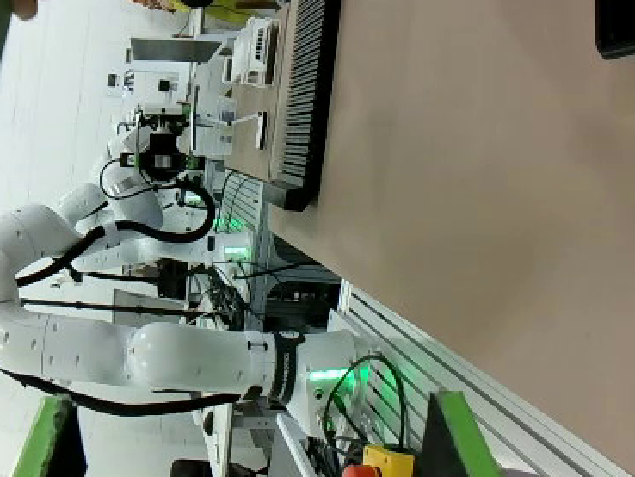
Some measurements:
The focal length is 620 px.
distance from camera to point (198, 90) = 4.0m.
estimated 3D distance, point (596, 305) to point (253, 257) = 1.9m.
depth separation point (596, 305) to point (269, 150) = 1.7m.
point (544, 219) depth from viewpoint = 0.4m.
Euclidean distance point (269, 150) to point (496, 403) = 1.5m.
